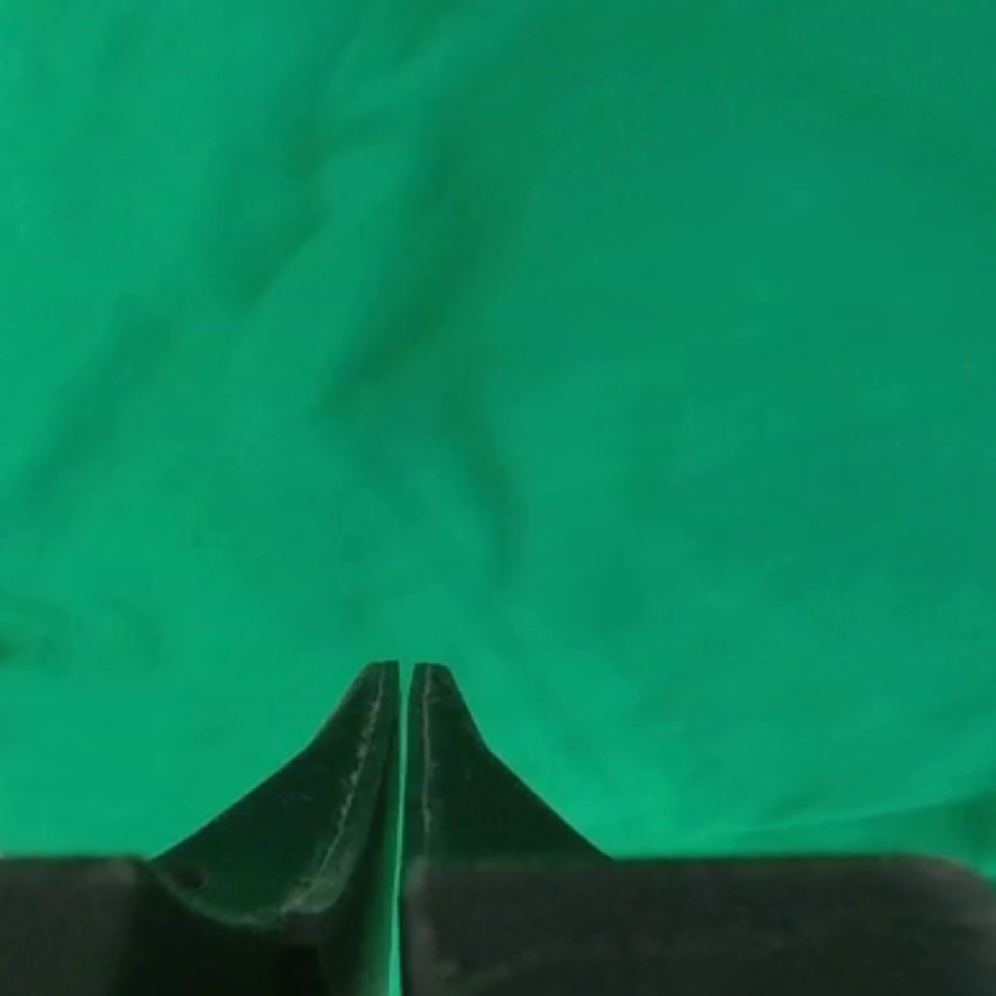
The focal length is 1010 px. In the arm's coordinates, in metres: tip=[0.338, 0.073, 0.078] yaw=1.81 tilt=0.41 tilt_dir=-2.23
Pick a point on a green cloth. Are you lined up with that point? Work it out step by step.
Green cloth: pixel (715, 341)
Spot straight below the gripper: (498, 488)
Error right in the image: about 0.038 m
Error up in the image: about 0.035 m
Image right, in the arm's axes = (cos(yaw), sin(yaw)) = (cos(1.81), sin(1.81)) = (-0.237, 0.972)
Image up, in the arm's axes = (-sin(yaw), cos(yaw)) = (-0.972, -0.237)
Move = error right * image right + error up * image up = 0.038 * (-0.237, 0.972) + 0.035 * (-0.972, -0.237) = (-0.043, 0.029) m
New position = tip + move = (0.338, 0.073) + (-0.043, 0.029) = (0.295, 0.102) m
Length of the move = sqrt((-0.043)^2 + 0.029^2) = 0.052 m
Lined up (within 0.02 m)? 0.052 >= 0.02, so no
